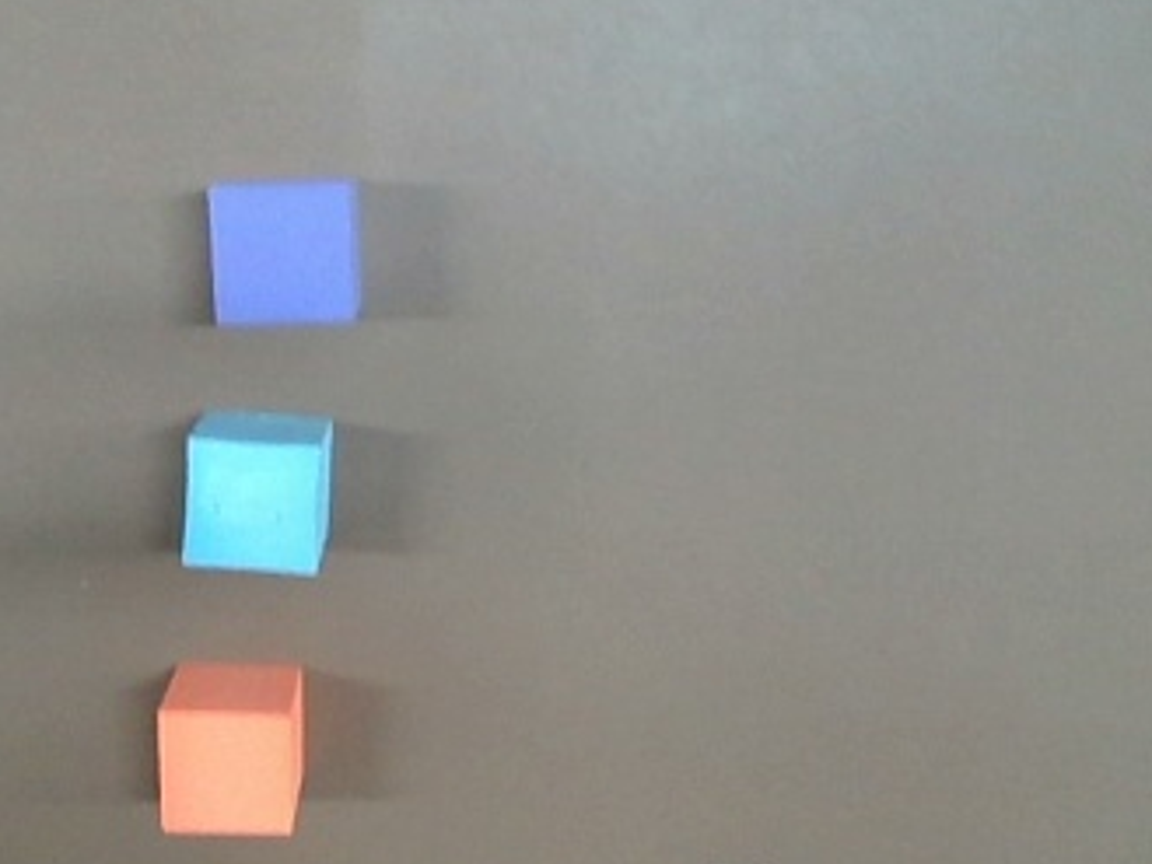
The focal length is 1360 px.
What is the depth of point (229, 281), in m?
0.590
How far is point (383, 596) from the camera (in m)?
0.665
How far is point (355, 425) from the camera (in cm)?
64.9
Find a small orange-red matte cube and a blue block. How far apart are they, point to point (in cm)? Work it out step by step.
Small orange-red matte cube: at (229, 722), depth ≈ 62.1 cm
Blue block: at (260, 470), depth ≈ 59.7 cm
Offset in the image plane ≈ 11.8 cm
Depth offset = 62.1 - 59.7 = 2.4 cm
Distance = √(offset in the image plane² + depth offset²) = √(11.8² + 2.4²) = 12.0 cm
